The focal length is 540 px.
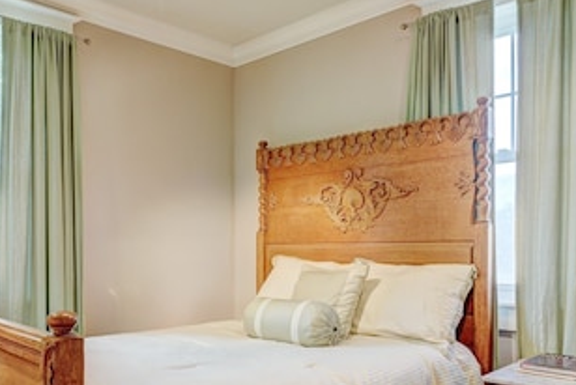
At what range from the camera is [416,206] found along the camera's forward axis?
300 cm

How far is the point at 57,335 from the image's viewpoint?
1067 millimetres

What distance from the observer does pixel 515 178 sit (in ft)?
9.18

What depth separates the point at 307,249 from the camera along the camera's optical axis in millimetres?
3437

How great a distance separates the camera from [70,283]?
301cm

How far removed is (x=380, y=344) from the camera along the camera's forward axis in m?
2.44

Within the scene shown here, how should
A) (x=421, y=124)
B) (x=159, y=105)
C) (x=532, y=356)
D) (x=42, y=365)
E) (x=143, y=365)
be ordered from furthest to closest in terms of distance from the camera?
(x=159, y=105), (x=421, y=124), (x=532, y=356), (x=143, y=365), (x=42, y=365)

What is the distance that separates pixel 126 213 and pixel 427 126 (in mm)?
1908

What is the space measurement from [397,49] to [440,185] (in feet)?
3.01

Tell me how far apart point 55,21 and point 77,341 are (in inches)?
105

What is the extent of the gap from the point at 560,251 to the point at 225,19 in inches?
97.5

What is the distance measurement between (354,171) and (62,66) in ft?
5.94

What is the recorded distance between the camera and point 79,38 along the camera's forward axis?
3.35 metres

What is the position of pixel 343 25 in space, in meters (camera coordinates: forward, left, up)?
(3.61, -0.34, 1.04)

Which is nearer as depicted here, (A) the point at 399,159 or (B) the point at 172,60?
(A) the point at 399,159

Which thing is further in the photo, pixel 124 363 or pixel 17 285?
pixel 17 285

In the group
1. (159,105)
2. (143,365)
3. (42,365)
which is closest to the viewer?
(42,365)

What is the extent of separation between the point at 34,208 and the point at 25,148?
1.08 ft

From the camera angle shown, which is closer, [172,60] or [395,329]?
[395,329]

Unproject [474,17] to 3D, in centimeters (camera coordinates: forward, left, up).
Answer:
(300, -95, 88)

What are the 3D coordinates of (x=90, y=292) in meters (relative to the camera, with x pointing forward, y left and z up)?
(3.20, 1.22, -0.62)

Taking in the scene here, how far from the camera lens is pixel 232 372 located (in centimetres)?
180

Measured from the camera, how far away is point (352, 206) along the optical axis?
326 centimetres
